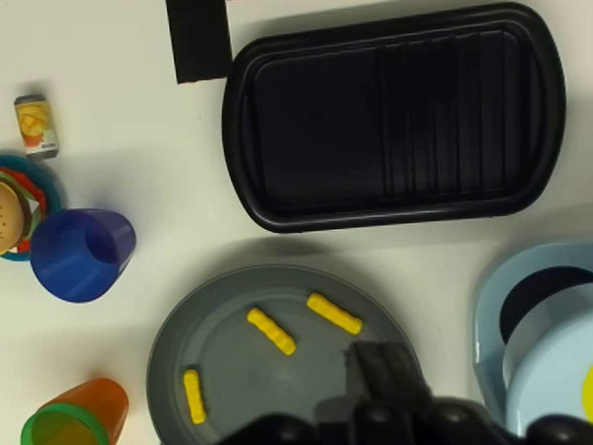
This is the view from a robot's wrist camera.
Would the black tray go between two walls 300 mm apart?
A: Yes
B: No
A
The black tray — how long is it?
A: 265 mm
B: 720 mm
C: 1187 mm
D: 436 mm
A
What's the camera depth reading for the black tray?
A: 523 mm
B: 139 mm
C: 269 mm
A
